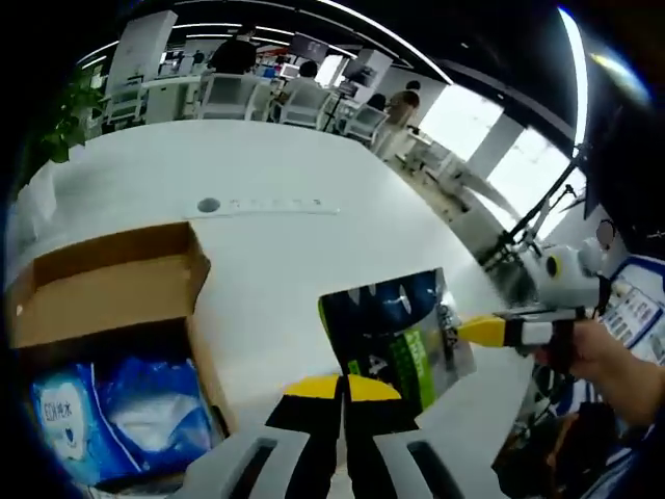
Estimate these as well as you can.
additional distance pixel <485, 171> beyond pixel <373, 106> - 104 centimeters
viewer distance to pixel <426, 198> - 319 centimeters
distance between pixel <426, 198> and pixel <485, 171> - 163 centimeters
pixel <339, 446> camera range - 18 centimeters
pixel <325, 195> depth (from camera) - 47 centimeters
